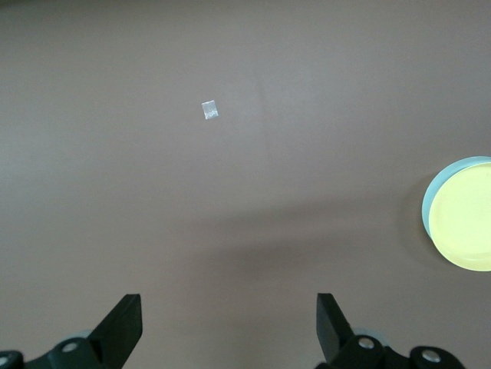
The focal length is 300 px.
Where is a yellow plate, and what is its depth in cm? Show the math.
Location: (461, 205)
Edges: (459, 171), (459, 266)
Size in pixels = 266 − 171 = 95 px
Real size ≈ 16.4 cm
Depth = focal length × real size / size in pixels = 300 × 16.4 / 95 = 51.8 cm
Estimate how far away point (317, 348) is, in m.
0.574
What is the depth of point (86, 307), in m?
0.607
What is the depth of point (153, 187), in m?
0.558
